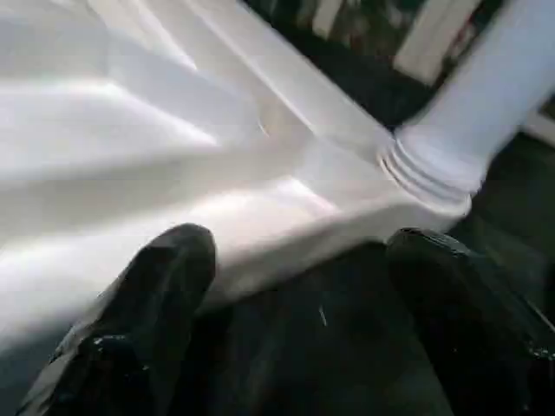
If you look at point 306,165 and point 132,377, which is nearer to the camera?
point 132,377

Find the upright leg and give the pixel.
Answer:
(486, 113)

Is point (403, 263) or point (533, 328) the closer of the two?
point (533, 328)

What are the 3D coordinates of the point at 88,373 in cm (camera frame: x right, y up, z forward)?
(-2.9, -2.5, 5.2)

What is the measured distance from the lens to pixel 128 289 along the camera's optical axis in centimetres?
6.7

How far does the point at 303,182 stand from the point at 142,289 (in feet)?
0.573

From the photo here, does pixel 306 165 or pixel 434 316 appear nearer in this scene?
pixel 434 316

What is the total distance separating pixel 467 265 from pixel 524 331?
0.016m

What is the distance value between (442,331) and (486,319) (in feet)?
0.043

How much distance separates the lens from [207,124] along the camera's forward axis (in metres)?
0.244

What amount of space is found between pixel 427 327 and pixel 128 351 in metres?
0.065

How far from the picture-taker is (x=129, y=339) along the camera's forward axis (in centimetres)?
5.6

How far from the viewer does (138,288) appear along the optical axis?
67 millimetres

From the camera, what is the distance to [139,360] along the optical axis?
5.8 centimetres

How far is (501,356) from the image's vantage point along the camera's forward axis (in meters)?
0.060

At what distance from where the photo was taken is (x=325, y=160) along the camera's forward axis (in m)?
0.231

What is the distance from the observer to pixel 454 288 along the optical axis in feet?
0.234

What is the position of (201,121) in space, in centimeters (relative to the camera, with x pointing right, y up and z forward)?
(-5.4, 6.5, 24.4)
